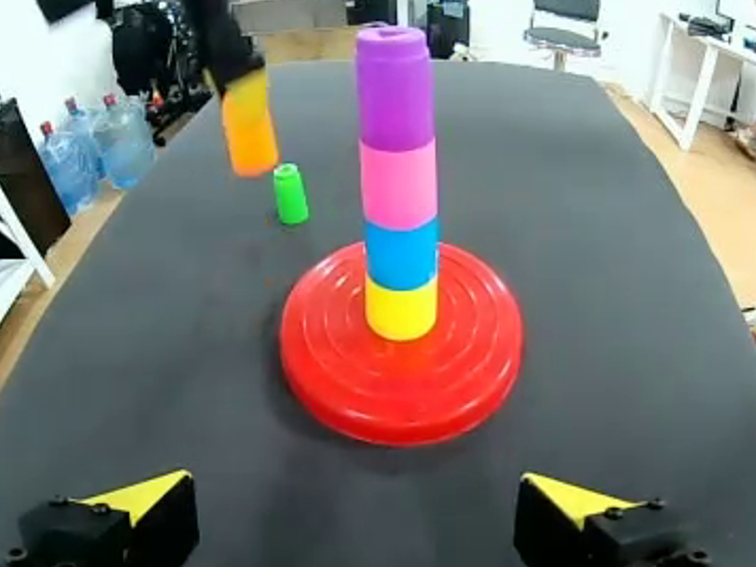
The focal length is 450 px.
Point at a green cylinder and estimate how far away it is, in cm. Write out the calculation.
Pixel: (287, 194)
Endpoints: (285, 163), (294, 227)
Size in pixels = √((294 − 285)² + (227 − 163)²) = 65 px
True size ≈ 6.1 cm
Distance from the camera = focal length × true size / size in pixels = 450 × 6.1 / 65 = 42.2 cm
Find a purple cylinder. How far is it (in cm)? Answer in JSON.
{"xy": [396, 88], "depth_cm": 18.0}
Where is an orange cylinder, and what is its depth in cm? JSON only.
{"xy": [251, 130], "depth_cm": 26.9}
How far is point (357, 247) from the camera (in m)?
0.355
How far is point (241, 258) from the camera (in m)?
0.395
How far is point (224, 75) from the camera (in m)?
0.229
